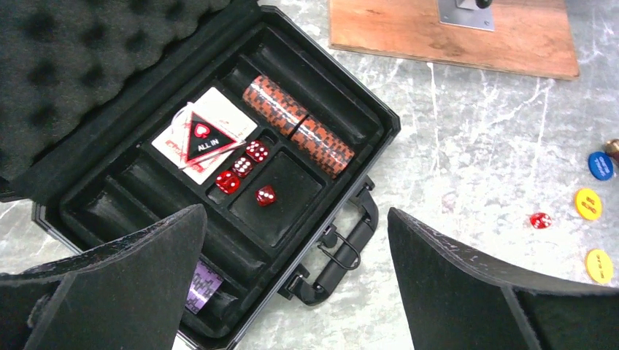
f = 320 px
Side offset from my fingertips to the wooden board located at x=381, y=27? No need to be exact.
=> 10 centimeters right.
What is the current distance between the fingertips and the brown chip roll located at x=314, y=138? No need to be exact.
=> 20 centimeters.
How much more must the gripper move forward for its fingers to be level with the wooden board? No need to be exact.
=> 36 centimeters.
